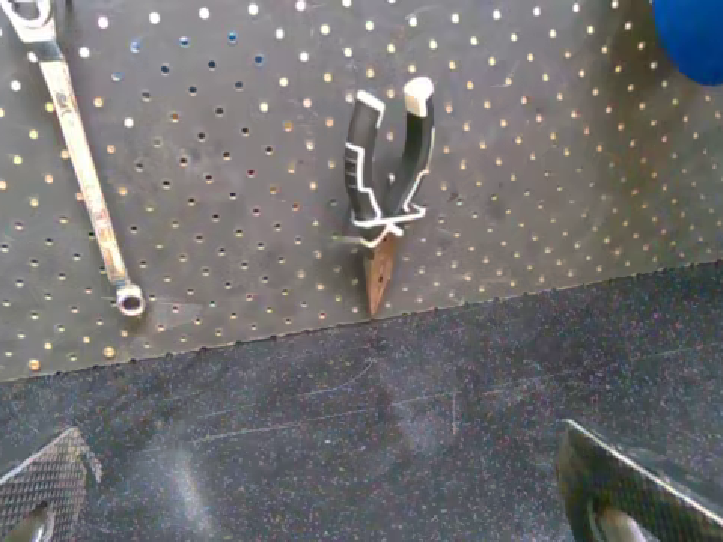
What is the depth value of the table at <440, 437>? 11.3in.
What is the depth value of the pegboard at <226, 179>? 12.2in.
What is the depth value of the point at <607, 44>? 13.5in.
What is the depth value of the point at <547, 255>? 15.8in.
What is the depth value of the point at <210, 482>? 10.1in.
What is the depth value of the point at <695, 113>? 15.1in.
